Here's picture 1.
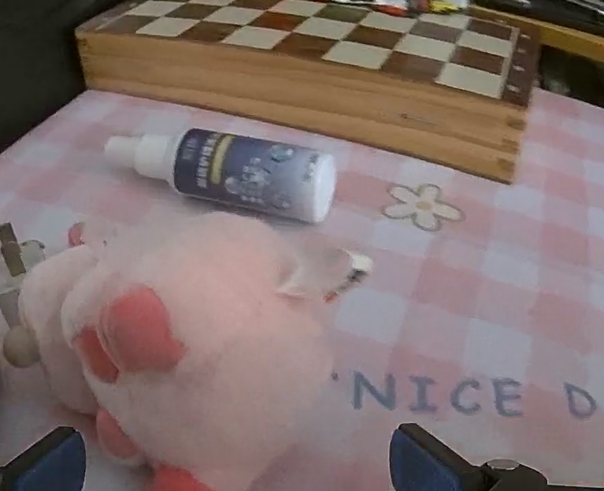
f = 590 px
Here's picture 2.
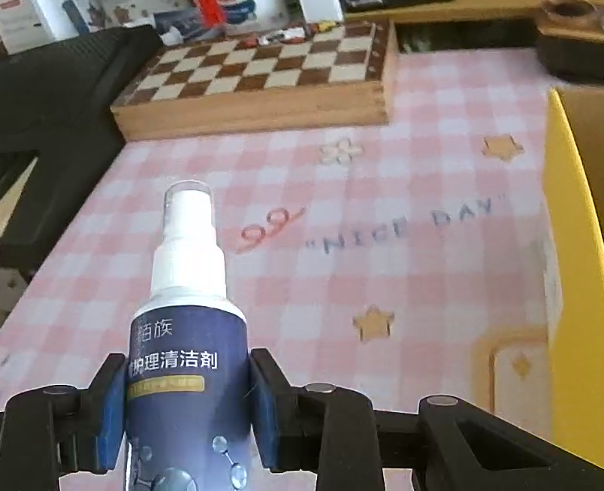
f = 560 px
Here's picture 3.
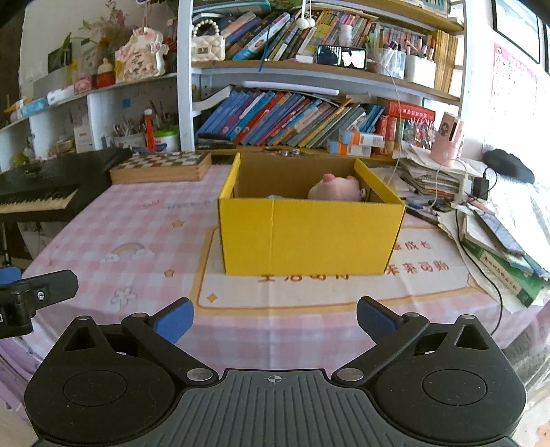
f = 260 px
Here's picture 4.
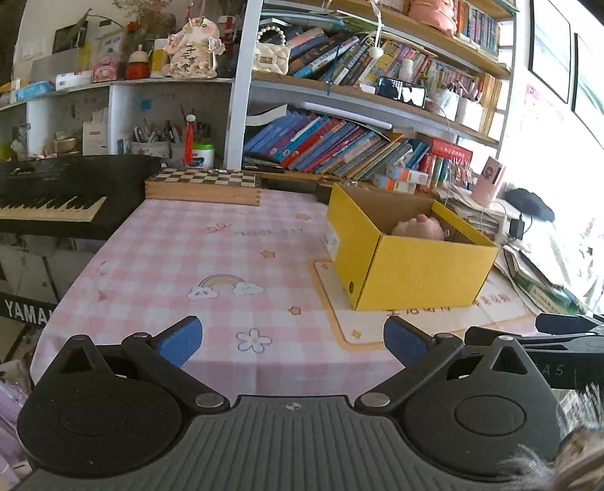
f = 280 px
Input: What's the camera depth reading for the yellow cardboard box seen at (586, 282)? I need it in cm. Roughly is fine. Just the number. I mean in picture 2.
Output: 22
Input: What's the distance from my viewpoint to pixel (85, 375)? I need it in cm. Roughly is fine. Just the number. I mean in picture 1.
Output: 15
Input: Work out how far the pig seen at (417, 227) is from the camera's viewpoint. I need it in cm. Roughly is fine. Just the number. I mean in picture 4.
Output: 48
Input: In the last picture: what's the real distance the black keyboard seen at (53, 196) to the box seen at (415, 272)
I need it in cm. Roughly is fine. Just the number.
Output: 81
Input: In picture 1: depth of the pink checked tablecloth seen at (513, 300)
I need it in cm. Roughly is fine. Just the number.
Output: 24
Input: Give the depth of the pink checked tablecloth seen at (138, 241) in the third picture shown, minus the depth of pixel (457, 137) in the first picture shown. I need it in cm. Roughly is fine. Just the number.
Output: 12
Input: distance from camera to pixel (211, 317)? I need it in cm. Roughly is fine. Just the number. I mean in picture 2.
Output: 13
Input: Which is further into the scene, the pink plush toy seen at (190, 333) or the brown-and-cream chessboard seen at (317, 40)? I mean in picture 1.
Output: brown-and-cream chessboard
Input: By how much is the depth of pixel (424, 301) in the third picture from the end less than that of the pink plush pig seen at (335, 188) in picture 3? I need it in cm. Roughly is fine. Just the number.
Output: 7
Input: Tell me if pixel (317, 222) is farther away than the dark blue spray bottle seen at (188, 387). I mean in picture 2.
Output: Yes.
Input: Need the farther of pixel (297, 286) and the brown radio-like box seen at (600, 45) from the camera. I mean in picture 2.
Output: brown radio-like box seen at (600, 45)
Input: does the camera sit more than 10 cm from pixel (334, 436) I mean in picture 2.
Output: No.
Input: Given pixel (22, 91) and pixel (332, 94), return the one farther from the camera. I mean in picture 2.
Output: pixel (22, 91)
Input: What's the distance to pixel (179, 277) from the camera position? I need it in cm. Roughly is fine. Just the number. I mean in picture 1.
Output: 13
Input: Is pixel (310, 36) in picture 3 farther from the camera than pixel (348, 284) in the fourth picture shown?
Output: Yes.
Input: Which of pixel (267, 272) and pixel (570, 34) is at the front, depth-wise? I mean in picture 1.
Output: pixel (267, 272)
